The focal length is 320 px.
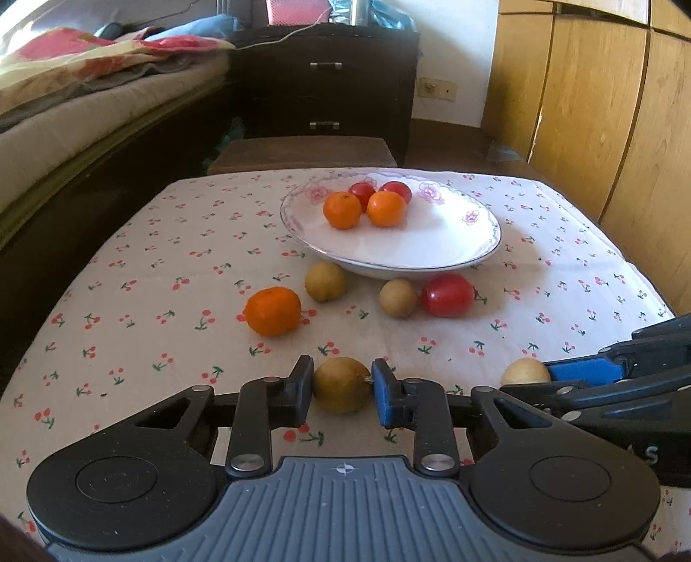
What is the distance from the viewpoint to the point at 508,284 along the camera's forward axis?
240 mm

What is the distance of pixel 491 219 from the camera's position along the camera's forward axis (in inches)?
10.16

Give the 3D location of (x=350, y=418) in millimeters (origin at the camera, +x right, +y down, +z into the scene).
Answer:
(3, 63, 152)

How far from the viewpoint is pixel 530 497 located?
1.74 inches

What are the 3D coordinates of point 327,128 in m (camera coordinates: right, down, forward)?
(-0.054, -0.519, 0.929)

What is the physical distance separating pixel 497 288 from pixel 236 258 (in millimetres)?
211

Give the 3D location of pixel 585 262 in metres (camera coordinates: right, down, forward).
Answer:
(0.249, -0.031, 0.265)

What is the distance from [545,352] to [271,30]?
1002 mm

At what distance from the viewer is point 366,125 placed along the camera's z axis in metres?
0.931

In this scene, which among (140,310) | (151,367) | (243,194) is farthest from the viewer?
(243,194)

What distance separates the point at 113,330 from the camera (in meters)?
0.180

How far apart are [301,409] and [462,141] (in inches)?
60.06

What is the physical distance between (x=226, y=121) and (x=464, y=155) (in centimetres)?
101.2

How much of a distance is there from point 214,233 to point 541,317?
0.955 feet

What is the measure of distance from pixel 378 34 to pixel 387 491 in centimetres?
104.5

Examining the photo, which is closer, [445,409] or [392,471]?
[392,471]

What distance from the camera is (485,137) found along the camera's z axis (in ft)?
4.139

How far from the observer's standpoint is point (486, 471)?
0.178ft

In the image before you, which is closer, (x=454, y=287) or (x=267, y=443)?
(x=267, y=443)

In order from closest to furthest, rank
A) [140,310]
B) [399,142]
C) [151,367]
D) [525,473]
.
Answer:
[525,473]
[151,367]
[140,310]
[399,142]

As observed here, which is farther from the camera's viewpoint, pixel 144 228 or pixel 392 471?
pixel 144 228

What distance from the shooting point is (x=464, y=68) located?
43.22 inches

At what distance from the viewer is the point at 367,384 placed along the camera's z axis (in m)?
0.143
